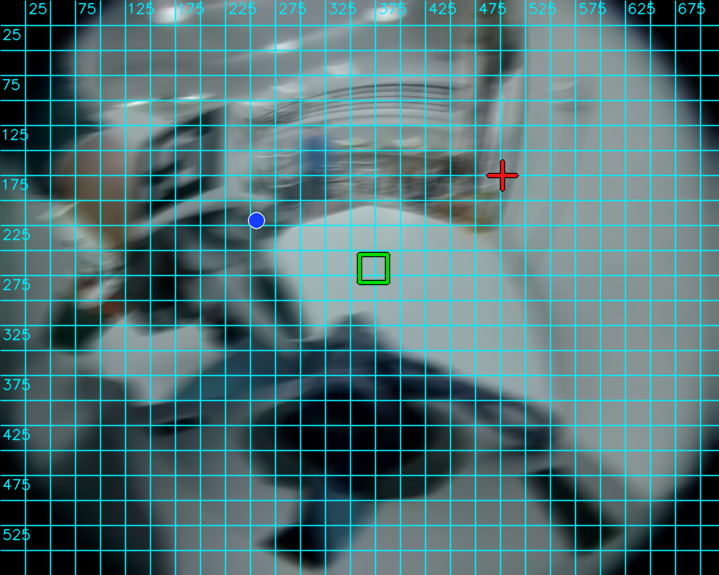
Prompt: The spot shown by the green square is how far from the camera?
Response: The camera is 30.7 cm from the spot shown by the green square.

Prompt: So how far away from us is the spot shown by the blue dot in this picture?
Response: 10.5 cm or so.

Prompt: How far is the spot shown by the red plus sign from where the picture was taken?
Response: About 109.7 cm.

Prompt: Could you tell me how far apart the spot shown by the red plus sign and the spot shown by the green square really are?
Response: 177.9 cm

